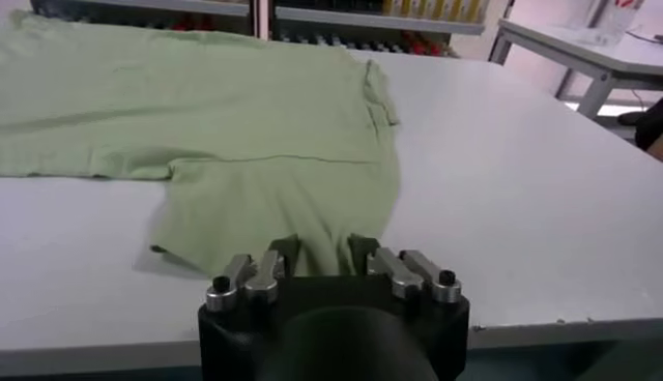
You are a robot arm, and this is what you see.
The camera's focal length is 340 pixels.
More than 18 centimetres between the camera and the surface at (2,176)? yes
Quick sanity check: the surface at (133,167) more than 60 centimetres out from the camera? no
